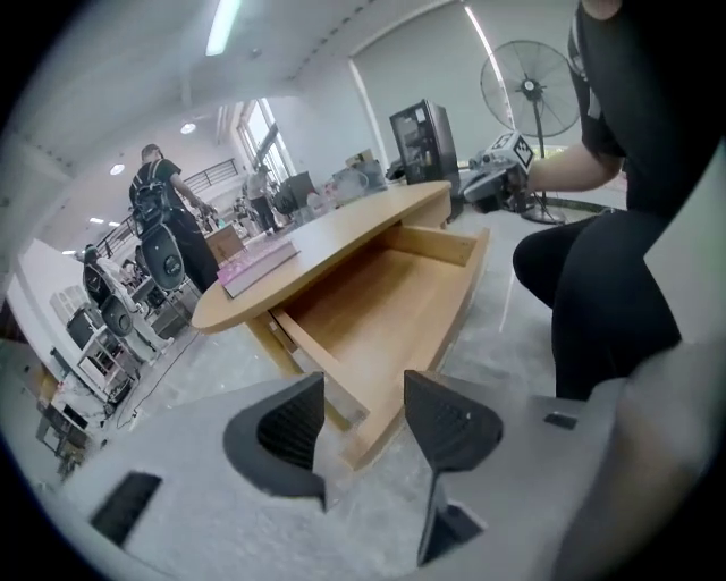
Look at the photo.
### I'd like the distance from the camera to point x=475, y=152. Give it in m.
About 1.46 meters from the camera.

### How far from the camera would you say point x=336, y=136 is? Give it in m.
About 2.33 meters.

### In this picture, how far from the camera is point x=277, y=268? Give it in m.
0.30 meters.

